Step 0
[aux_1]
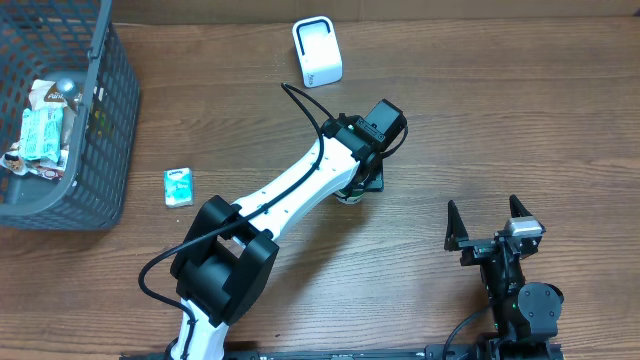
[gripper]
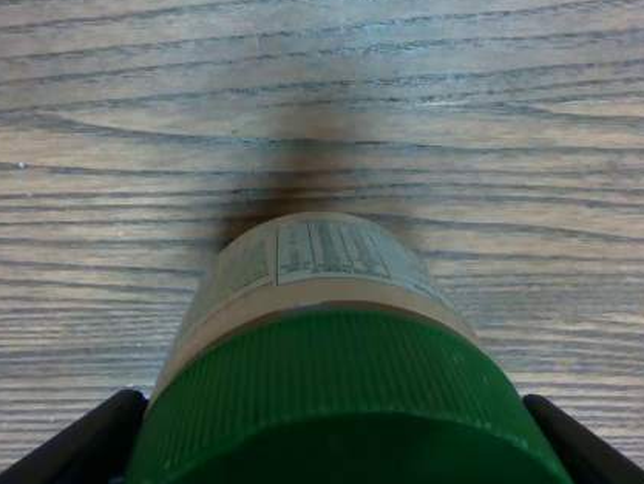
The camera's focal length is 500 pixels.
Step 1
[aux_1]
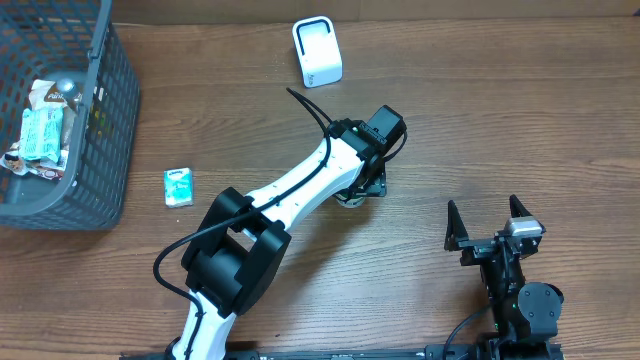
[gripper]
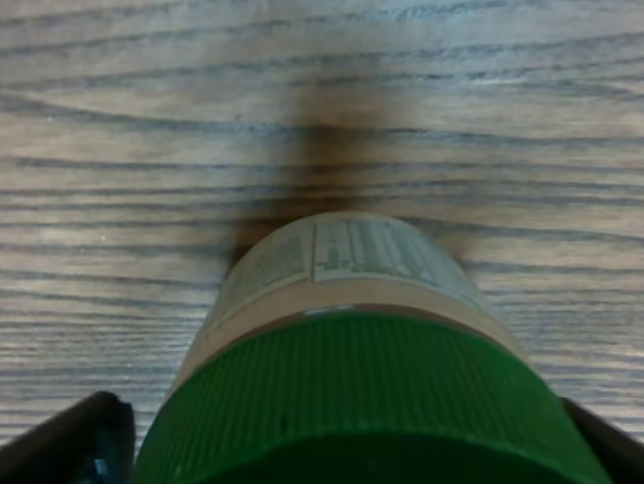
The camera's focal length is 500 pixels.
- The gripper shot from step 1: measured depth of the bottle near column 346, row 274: 87mm
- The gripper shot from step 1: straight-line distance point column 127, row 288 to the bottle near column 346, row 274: 71mm
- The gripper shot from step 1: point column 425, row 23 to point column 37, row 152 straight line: 97mm
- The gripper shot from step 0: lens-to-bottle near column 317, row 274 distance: 88mm
